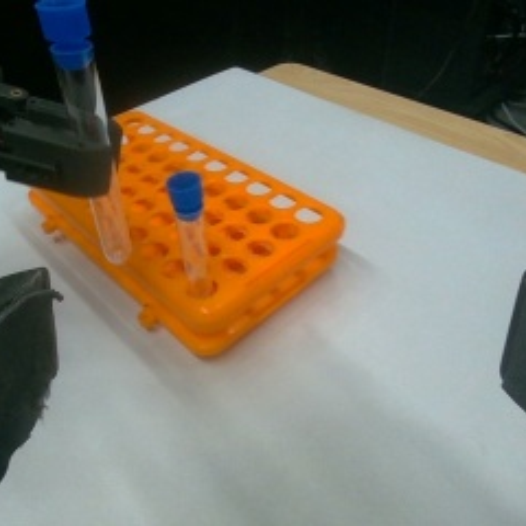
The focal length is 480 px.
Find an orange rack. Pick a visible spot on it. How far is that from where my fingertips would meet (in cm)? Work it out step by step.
Where the fingertips would meet: pixel (266, 290), depth ≈ 11.2 cm
Orange rack: pixel (272, 231), depth ≈ 29.8 cm
Forward = object depth − fingertip depth = 29.8 − 11.2 = 18.6 cm
Right of the fingertips ≈ 1.8 cm
Down from the fingertips ≈ -2.6 cm
Straight-line distance = √(forward² + right² + down²) = √(18.6² + 1.8² + (-2.6)²) = 18.9 cm
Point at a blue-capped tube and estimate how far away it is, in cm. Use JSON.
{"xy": [183, 185], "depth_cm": 21.2}
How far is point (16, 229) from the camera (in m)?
0.396
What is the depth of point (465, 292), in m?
0.307
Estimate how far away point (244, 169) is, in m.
0.347
